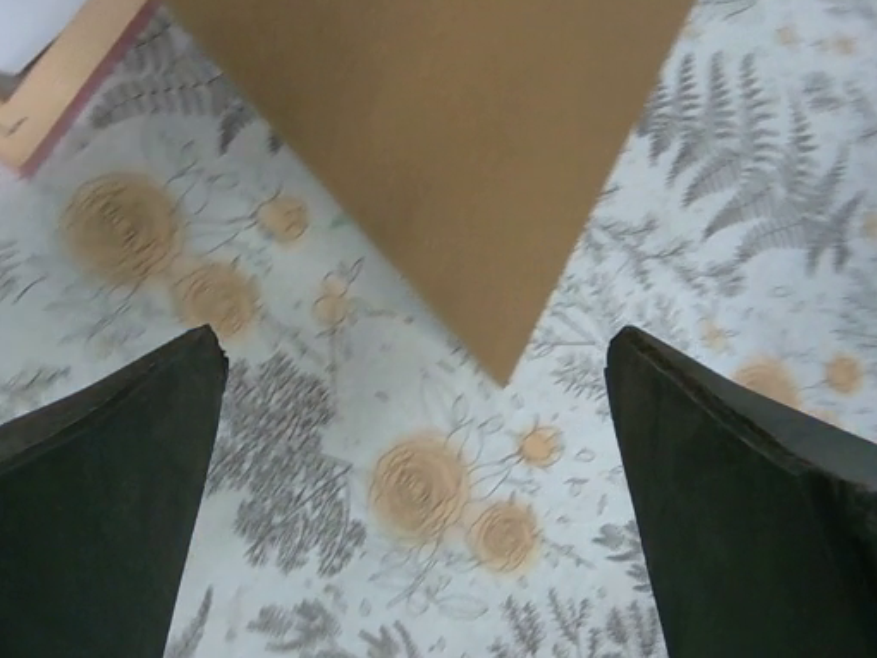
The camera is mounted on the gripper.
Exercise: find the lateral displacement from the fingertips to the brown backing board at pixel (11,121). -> 128 mm left
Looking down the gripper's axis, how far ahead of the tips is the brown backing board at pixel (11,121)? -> 101 mm
